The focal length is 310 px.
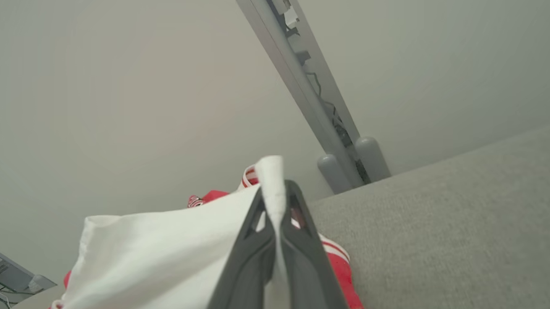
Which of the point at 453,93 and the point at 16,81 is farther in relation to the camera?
the point at 16,81

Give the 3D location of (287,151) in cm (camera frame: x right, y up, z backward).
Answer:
(2.0, 0.6, -54.8)

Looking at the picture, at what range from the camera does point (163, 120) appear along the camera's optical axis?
564 millimetres

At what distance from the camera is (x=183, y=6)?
45.9 centimetres

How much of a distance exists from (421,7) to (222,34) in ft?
0.917

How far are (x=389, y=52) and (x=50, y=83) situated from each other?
59.6 cm

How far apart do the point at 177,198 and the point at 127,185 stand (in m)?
0.116

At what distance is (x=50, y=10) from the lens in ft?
1.627

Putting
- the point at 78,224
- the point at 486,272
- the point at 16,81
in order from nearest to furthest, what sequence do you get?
the point at 486,272 < the point at 16,81 < the point at 78,224

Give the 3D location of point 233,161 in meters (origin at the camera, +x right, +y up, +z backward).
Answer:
(-0.081, -0.014, -0.580)

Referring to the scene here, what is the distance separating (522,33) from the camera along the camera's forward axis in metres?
0.390

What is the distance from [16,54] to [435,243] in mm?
707

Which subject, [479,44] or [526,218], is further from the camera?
[479,44]

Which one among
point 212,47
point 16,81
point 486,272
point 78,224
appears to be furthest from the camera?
point 78,224

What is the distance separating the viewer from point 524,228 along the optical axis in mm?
198

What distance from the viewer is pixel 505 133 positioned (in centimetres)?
46.4

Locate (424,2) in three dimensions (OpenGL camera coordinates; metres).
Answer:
(0.194, 0.198, -0.397)

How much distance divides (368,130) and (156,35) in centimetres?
37.5

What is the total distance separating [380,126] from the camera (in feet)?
1.643

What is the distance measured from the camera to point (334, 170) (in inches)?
21.75

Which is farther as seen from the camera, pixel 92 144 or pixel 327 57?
pixel 92 144

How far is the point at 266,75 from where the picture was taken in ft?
1.603

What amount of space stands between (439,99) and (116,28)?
0.518 meters
